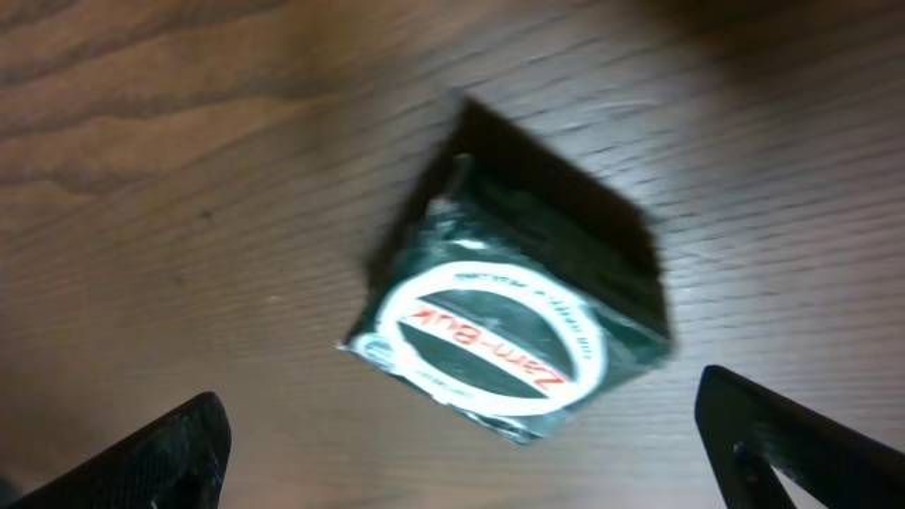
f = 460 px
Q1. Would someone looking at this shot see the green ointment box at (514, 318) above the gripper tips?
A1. yes

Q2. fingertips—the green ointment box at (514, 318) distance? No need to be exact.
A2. 3 cm

